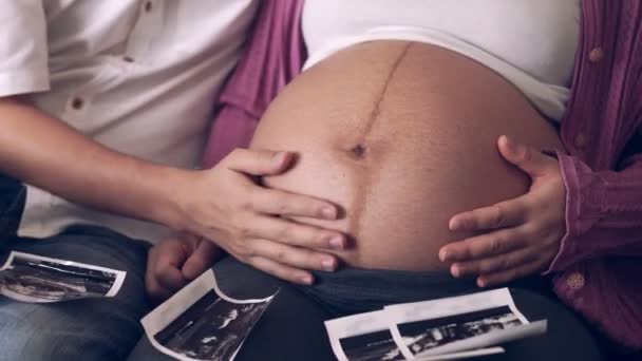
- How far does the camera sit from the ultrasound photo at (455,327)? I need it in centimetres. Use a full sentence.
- Seen from the camera, the ultrasound photo at (455,327) lies at a depth of 81.7 cm.
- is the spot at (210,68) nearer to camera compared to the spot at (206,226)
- No
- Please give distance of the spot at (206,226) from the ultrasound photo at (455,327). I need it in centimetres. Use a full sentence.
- The ultrasound photo at (455,327) lies at a distance from the spot at (206,226) of about 23.7 cm.
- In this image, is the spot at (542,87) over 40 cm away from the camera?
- Yes
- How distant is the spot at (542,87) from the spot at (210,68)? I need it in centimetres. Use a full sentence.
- The 3D distance between the spot at (210,68) and the spot at (542,87) comes to 31.9 cm.
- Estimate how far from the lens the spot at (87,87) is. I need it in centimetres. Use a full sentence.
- Measured from the camera, the spot at (87,87) is 99.5 cm away.
